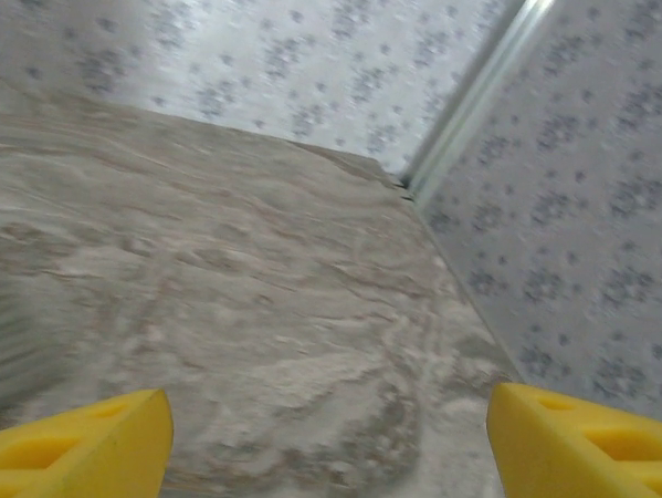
What depth would a depth sensor at the camera report for the spot at pixel 637,102? About 40.2 centimetres
Depth check: is the spot at pixel 630,148 in front of the spot at pixel 432,21 from the camera's point of view? Yes
Need the closer of the spot at pixel 555,335 and the spot at pixel 438,476 to the camera. The spot at pixel 438,476
From the spot at pixel 555,335, how far is the spot at pixel 432,21? About 38.1 centimetres
Distance to the spot at pixel 640,96 exceeds distance to the spot at pixel 123,355 by how much? About 13.9 centimetres
